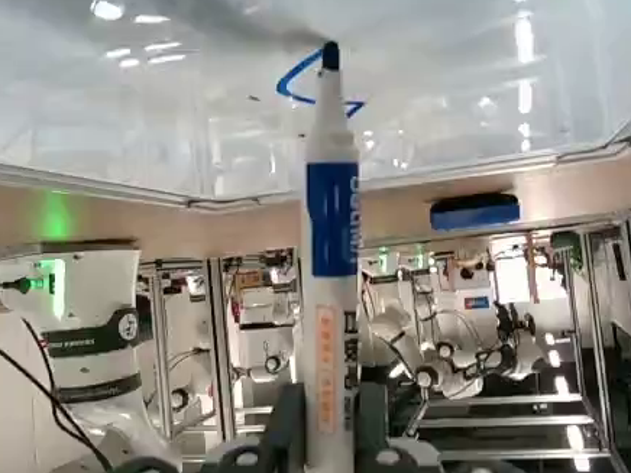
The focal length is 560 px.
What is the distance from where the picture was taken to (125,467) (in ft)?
0.35

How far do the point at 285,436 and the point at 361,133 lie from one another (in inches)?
6.17

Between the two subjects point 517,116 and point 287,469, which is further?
point 517,116

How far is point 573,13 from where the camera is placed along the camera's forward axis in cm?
13.6

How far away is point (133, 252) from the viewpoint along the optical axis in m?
0.85

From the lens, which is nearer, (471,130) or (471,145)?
(471,130)

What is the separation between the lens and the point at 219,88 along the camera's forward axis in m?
0.18

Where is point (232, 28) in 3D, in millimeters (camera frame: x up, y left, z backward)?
(49, 19, -132)

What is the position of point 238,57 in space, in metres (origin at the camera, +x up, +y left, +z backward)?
(0.048, 0.020, -0.151)

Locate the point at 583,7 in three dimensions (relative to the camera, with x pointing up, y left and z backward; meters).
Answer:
(0.057, -0.066, -0.132)

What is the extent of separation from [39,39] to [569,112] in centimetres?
20.7

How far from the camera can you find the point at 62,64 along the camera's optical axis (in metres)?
0.14

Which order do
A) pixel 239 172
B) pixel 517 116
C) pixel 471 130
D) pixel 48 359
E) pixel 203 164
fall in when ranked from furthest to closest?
pixel 48 359 → pixel 239 172 → pixel 203 164 → pixel 471 130 → pixel 517 116

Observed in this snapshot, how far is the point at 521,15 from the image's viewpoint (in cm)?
13.5

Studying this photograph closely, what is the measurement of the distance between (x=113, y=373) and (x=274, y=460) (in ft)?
2.45

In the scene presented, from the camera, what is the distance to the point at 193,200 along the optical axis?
39.8cm

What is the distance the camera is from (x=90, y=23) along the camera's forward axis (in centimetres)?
12.3

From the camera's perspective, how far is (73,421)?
766mm

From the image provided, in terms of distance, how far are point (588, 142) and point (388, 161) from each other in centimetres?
11.9

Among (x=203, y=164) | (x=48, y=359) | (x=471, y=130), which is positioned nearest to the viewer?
(x=471, y=130)

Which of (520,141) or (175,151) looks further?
(520,141)

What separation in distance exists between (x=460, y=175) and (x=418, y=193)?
22.4 cm

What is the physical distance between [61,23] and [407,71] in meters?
0.10
